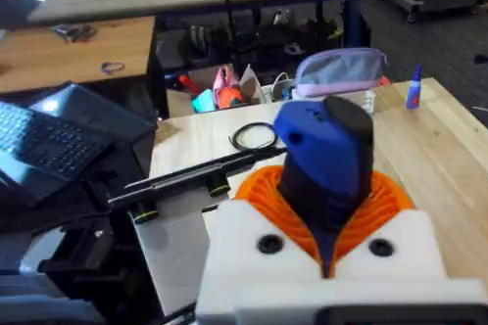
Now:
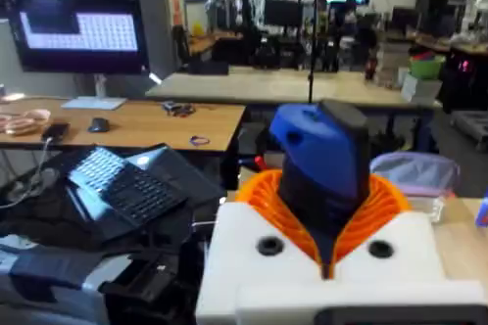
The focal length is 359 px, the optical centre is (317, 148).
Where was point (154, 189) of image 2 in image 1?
[74, 137]
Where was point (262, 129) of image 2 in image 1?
[182, 36]
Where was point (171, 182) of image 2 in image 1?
[92, 125]
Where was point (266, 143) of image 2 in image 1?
[192, 51]
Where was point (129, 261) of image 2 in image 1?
[63, 234]
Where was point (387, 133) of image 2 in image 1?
[318, 20]
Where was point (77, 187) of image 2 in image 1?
out of view
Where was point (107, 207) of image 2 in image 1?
[27, 166]
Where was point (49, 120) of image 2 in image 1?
out of view
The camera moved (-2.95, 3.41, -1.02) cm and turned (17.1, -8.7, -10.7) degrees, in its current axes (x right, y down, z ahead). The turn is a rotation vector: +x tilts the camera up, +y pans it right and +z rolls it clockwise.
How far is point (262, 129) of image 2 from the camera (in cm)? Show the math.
Same point in image 1: (182, 36)
Lens distortion: small
With the camera's turn undone = (182, 36) rotated by (-17.1, 8.7, 10.7) degrees = (258, 132)
Disparity in x = 258 - 262 = -4 px, too small to triangulate
Estimated depth ≈ 297.9 cm
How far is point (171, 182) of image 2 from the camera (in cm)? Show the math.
Same point in image 1: (92, 125)
Lens distortion: small
With the camera's turn undone = (92, 125) rotated by (-17.1, 8.7, 10.7) degrees = (158, 196)
Disparity in y = 196 - 182 = 14 px
Pixels from centre = 196 - 148 = 48 px
Depth = (focal length × move down - pixels from centre × move ahead) / disparity = (359 × 3.41 - 48 × (-1.02)) / 14 = (1224.19 - (-48.96)) / 14 = 1273.15 / 14 = 90.9 cm
